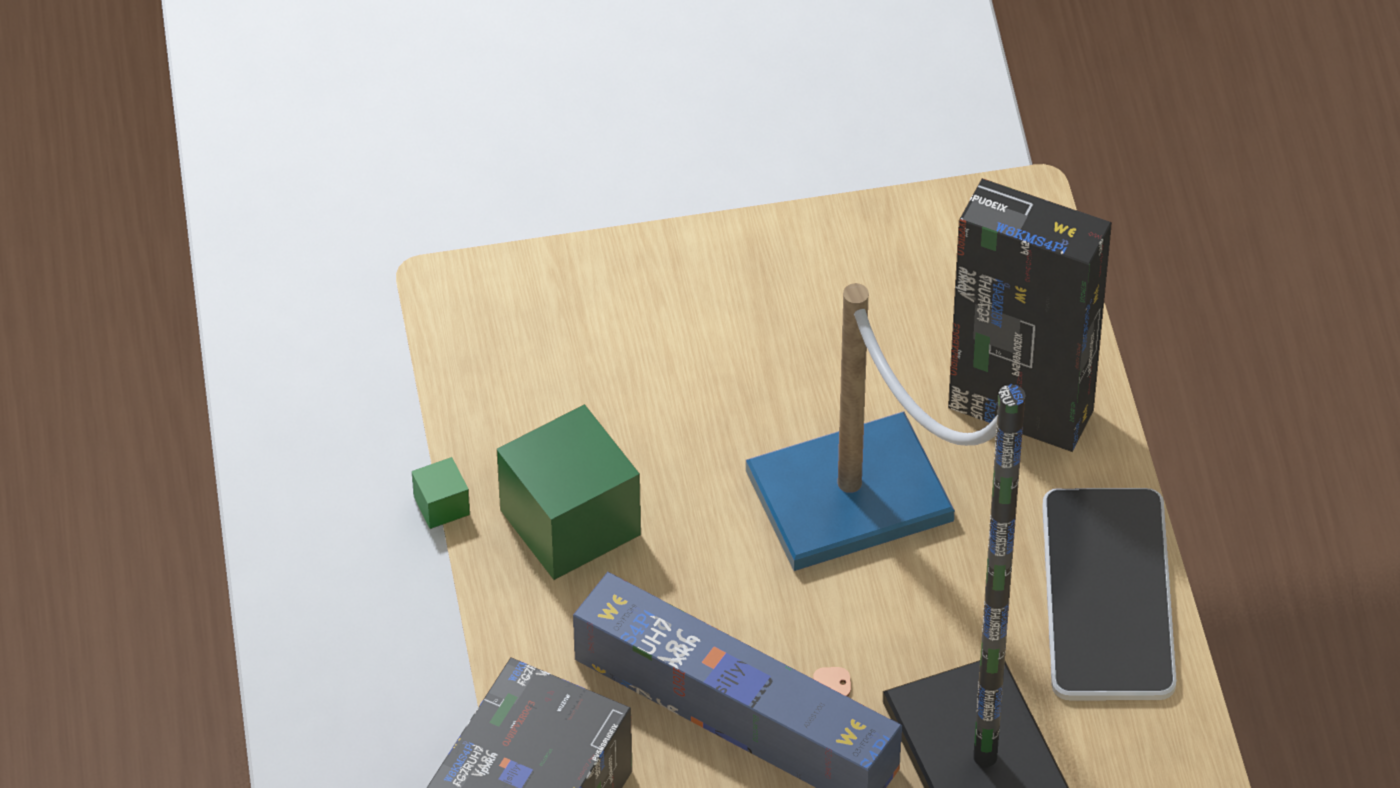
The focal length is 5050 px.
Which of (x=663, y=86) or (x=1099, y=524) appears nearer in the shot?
(x=1099, y=524)

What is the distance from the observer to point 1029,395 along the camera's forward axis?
2.994 m

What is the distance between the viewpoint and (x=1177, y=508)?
400.7 centimetres

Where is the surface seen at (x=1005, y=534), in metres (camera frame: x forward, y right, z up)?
(2.687, 0.163, -0.075)

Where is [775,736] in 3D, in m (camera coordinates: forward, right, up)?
(2.859, 0.043, -0.194)

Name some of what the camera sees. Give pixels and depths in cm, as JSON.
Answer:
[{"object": "block", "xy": [440, 492], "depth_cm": 297.1}]

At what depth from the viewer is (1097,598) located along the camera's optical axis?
2944 millimetres

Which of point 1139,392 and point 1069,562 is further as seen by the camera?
point 1139,392

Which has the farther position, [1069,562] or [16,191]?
[16,191]

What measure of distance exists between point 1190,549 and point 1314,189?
0.390m

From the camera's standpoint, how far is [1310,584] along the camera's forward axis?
3962 millimetres

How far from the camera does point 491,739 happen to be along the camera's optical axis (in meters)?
2.817

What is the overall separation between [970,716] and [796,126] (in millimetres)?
468

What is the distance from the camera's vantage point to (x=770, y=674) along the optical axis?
286.6 centimetres

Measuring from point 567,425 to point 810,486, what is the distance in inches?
5.92

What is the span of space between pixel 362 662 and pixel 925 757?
1.095ft

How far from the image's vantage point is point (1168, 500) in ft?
13.162

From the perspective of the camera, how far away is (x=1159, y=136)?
424.3cm
